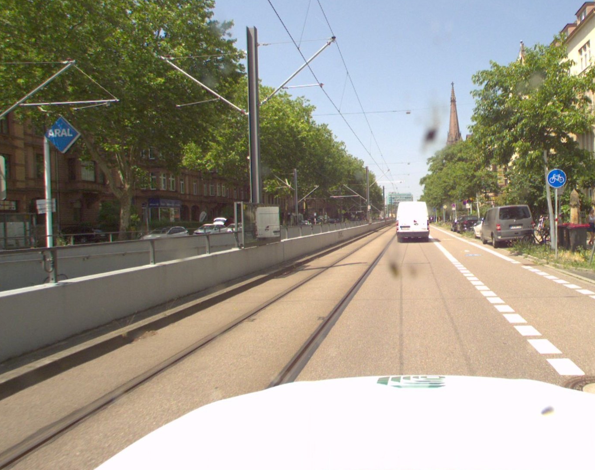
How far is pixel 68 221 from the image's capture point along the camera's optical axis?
4621 centimetres

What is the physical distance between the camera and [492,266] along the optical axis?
12.0m

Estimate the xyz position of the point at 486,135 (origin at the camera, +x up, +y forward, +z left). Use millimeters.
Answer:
(3505, 13810, -6737)

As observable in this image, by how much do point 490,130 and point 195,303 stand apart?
1148 centimetres

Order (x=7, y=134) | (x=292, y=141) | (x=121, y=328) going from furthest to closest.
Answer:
1. (x=292, y=141)
2. (x=7, y=134)
3. (x=121, y=328)

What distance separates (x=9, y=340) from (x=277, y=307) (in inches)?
145

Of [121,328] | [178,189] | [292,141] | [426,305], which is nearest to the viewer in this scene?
[121,328]

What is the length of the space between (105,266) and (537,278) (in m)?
16.6

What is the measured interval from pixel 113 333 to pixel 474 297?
577 cm

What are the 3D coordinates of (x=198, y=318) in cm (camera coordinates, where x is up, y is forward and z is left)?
(-135, 769, 150)

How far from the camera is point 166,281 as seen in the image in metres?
8.29

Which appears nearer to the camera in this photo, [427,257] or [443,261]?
[443,261]

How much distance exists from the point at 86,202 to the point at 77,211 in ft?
3.57

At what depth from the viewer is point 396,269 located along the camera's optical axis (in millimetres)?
12497

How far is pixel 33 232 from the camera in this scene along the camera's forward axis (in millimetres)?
16591

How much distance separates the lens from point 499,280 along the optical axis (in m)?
9.48

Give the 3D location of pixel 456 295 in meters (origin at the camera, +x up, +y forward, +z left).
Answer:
(-1.20, 7.91, -3.15)

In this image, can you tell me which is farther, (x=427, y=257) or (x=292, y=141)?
(x=292, y=141)

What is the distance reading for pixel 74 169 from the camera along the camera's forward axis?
162ft

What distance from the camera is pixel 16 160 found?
41385mm

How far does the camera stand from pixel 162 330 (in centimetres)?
696

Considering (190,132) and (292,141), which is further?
(292,141)

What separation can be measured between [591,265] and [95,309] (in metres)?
11.2
